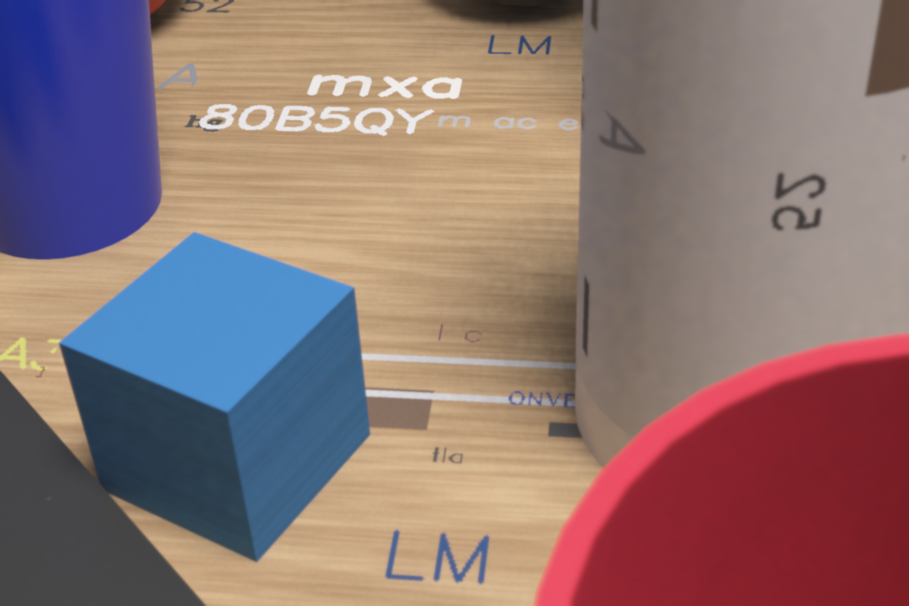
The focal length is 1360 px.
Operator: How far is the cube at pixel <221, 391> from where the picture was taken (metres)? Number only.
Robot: 0.238
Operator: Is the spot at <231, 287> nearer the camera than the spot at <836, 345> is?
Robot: No
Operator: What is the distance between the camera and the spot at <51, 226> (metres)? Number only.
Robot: 0.329
